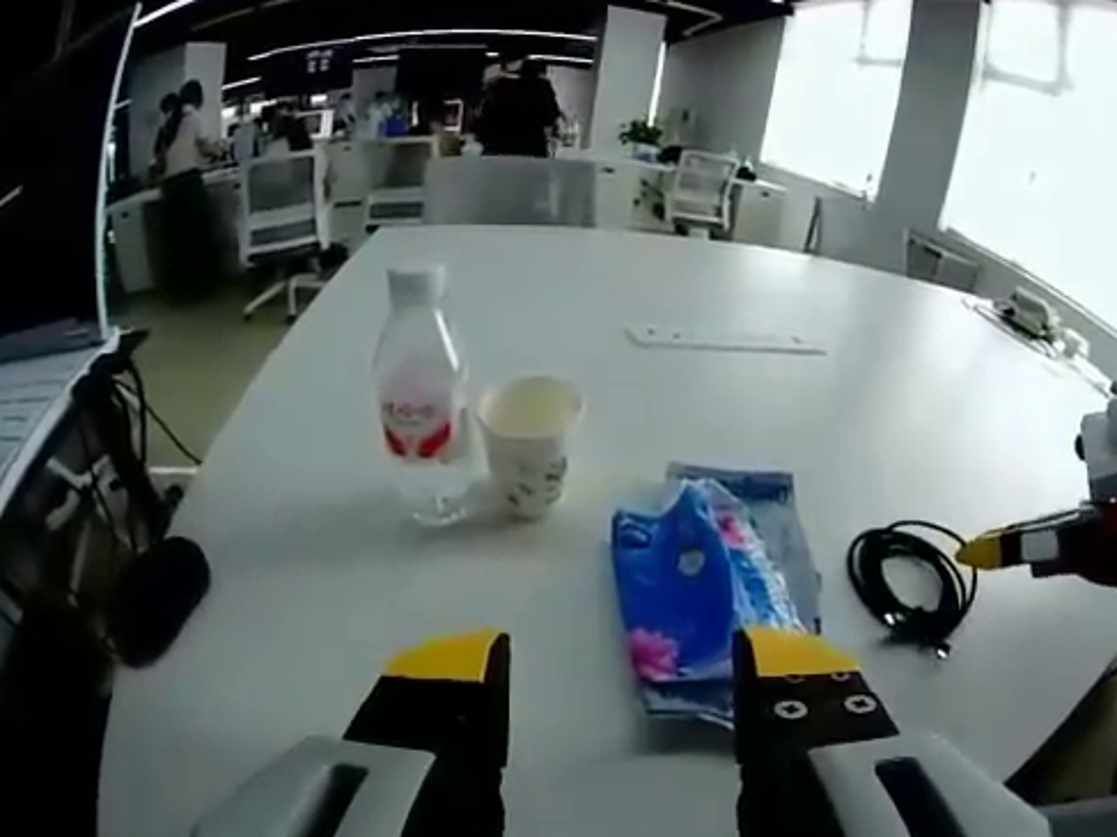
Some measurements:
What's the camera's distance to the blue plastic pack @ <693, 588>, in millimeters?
approximately 270 millimeters
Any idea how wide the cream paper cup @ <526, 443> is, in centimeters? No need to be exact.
approximately 5 centimeters
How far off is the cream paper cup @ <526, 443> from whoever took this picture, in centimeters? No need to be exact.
approximately 28 centimeters
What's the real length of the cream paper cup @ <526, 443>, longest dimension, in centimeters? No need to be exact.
approximately 10 centimeters
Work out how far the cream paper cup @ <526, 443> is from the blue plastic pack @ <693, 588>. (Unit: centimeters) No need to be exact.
approximately 13 centimeters
